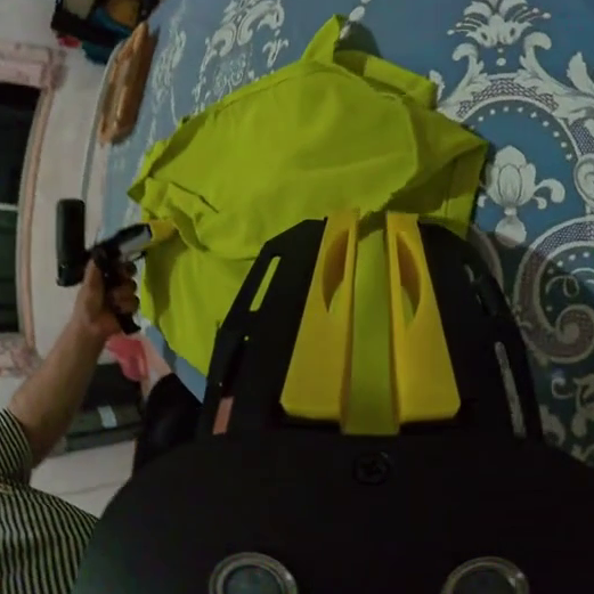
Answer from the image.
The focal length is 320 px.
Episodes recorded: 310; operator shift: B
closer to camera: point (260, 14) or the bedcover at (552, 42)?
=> The bedcover at (552, 42)
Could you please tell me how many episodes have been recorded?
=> 310 episodes
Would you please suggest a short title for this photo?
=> Handling fabric with two grippers
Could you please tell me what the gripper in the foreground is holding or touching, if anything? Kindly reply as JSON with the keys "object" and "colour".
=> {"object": "cloth", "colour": "yellow-green"}
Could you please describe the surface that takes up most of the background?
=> It is a blue surface with an ornate, pale floral pattern.
